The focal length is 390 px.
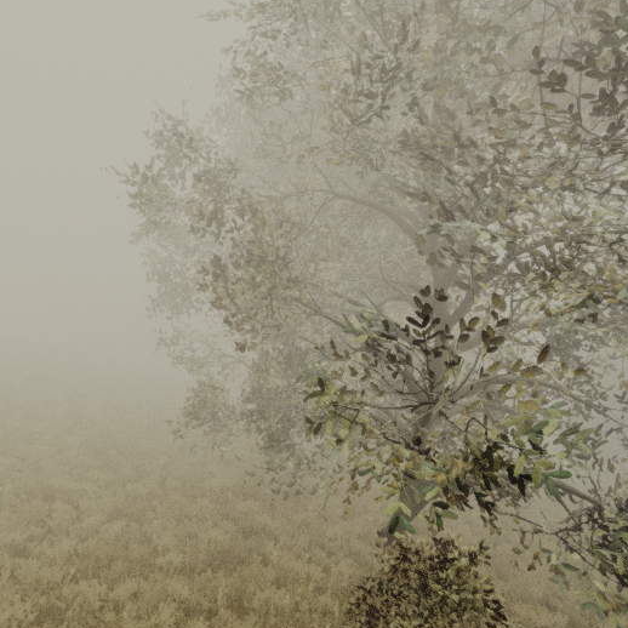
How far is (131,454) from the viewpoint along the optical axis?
14.0 m

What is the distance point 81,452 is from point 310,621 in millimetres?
10280

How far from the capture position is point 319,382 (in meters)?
4.43

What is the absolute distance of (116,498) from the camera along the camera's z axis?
1050 cm

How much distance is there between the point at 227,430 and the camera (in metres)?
11.9

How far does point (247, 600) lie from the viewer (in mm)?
7652

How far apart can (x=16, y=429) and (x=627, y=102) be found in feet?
60.8

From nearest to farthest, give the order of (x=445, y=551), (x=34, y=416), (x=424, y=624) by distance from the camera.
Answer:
(x=424, y=624) → (x=445, y=551) → (x=34, y=416)

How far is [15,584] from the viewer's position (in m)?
6.88

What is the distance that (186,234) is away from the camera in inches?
633

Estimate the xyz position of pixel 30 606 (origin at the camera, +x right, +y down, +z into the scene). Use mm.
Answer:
(-4485, 4606, 6237)

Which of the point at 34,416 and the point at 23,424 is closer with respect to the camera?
the point at 23,424

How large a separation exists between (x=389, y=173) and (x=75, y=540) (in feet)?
30.0

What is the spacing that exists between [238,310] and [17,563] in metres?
5.98

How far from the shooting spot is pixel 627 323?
758 centimetres

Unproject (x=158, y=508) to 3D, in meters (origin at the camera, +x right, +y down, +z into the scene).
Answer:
(-4.22, 5.21, 10.61)

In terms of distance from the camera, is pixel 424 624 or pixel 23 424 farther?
pixel 23 424

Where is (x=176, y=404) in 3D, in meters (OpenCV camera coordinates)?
(-8.95, 5.77, 25.15)

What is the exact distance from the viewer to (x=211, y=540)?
28.3 feet

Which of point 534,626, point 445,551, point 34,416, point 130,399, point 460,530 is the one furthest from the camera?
point 130,399

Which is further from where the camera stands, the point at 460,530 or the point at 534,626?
the point at 460,530
